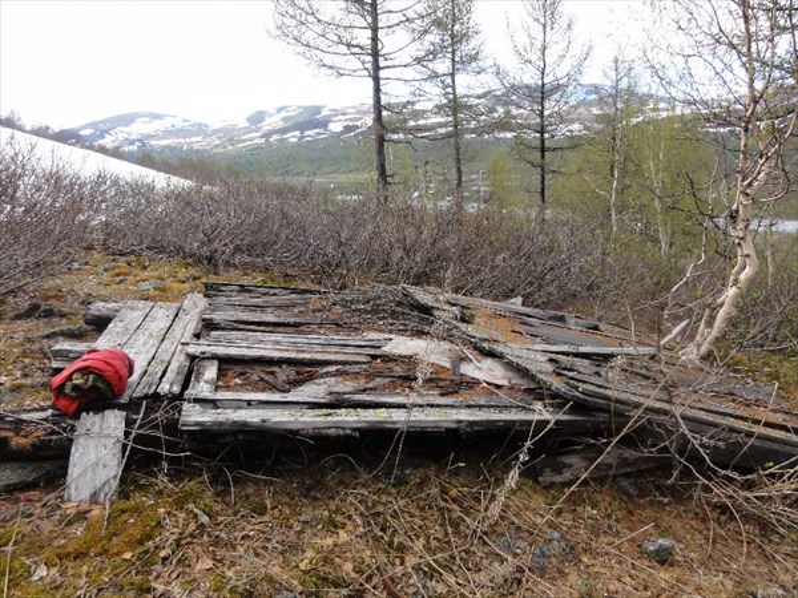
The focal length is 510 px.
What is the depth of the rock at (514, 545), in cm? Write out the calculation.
Edge pixels: (499, 537), (525, 550)
Real size ~ 15.5 cm
Size in pixels = sqrt((525 - 499)**2 + (550 - 537)**2) = 29 px
Depth = focal length * real size / size in pixels = 510 * 15.5 / 29 = 272.6 cm
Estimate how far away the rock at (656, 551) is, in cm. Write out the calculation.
Edge pixels: (640, 549), (676, 549)
Real size ~ 20.3 cm
Size in pixels = 676 - 640 = 36 px
Depth = focal length * real size / size in pixels = 510 * 20.3 / 36 = 287.6 cm
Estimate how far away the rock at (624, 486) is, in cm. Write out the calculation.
Edge pixels: (612, 483), (638, 489)
Real size ~ 18.7 cm
Size in pixels = sqrt((638 - 612)**2 + (489 - 483)**2) = 27 px
Depth = focal length * real size / size in pixels = 510 * 18.7 / 27 = 353.2 cm
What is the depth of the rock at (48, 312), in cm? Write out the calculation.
Edge pixels: (34, 316), (66, 314)
Real size ~ 31.3 cm
Size in pixels = sqrt((66 - 34)**2 + (316 - 314)**2) = 32 px
Depth = focal length * real size / size in pixels = 510 * 31.3 / 32 = 498.8 cm
